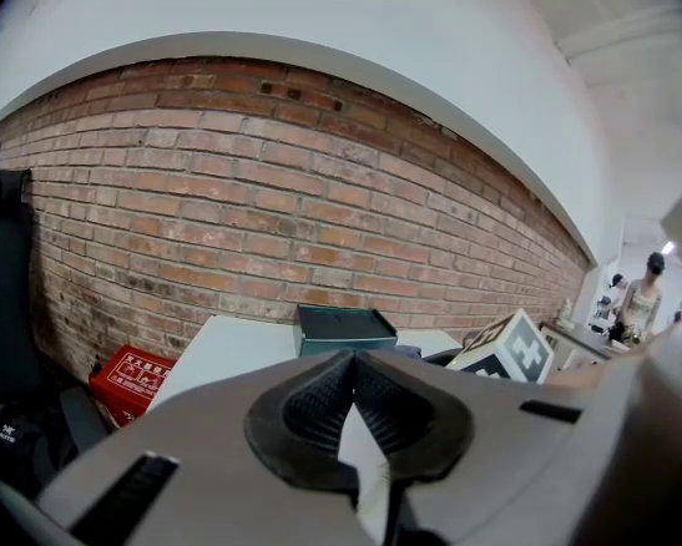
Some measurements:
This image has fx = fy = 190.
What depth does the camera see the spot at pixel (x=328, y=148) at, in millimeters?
426 mm

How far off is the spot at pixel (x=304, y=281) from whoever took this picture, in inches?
20.4 in

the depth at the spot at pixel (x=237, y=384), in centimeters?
6.9 cm

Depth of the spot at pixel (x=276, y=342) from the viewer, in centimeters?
46.1 cm

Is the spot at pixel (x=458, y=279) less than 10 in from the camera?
no

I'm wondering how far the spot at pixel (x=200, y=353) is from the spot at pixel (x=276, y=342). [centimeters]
18.0 cm

